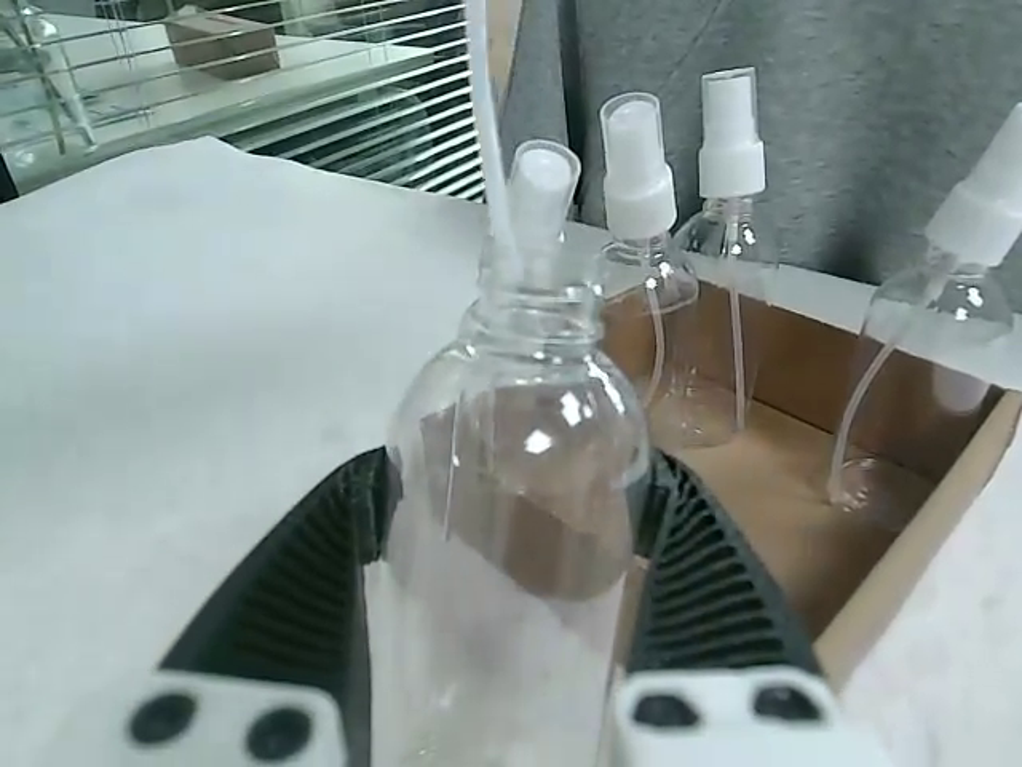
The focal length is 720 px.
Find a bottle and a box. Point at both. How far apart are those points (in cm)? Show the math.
Bottle: at (725, 243), depth: about 26.8 cm
Box: at (847, 571), depth: about 26.9 cm
Gap across the image: about 13.0 cm
Depth gap = 26.9 - 26.8 = 0.1 cm
Straight-line distance = sqrt(gap across the image^2 + depth gap^2) = sqrt(13.0^2 + 0.1^2) = 13.0 cm
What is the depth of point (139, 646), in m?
0.244
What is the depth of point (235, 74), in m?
0.776
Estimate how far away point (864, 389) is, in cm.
25.9
